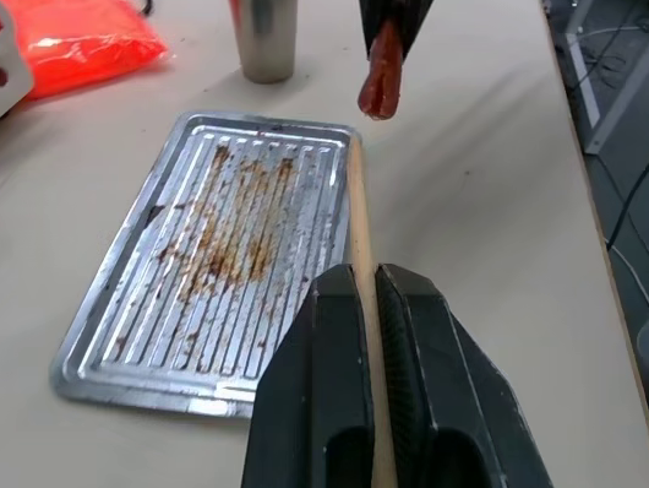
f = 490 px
**Question:** the depth at the steel cup near [262, 17], in millimetres? Number only.
**Answer:** 361

**Question:** How far from the camera would you say the surface at [47, 304] is, in millimetres? Number only.
**Answer:** 262

**Question:** Say whether the wooden skewer near [361, 236] is located less than 200 mm from the camera that shot this.
**Answer:** Yes.

**Question:** How far back from the lens is the surface at [236, 265], in millimetres? Number only.
**Answer:** 279

**Question:** Is the surface at [206, 298] nearer the camera than the surface at [101, 401] is?
**Answer:** No.

**Question:** camera to the surface at [198, 125] longer than camera to the surface at [397, 239]?
**Answer:** Yes.

**Question:** Estimate how far from the lens the surface at [270, 256] is. Give it in millimetres. Number only.
**Answer:** 283

